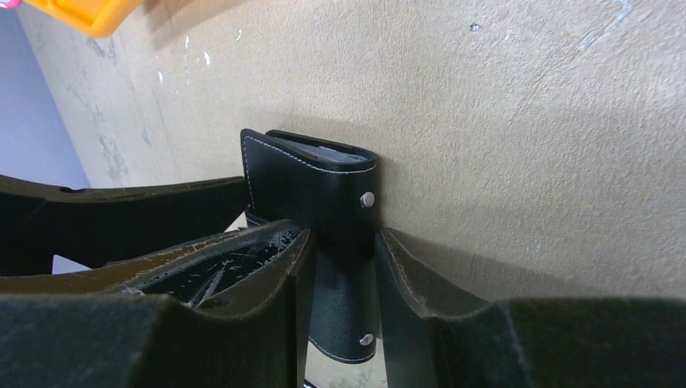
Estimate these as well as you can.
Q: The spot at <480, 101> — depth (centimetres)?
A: 10.3 centimetres
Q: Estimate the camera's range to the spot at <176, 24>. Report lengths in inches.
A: 7.9 inches
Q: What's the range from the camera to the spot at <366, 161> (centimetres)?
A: 13.0 centimetres
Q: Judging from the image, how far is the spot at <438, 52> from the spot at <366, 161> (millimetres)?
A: 44 millimetres
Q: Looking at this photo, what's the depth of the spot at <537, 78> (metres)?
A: 0.091 metres
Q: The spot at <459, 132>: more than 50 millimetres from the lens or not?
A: yes
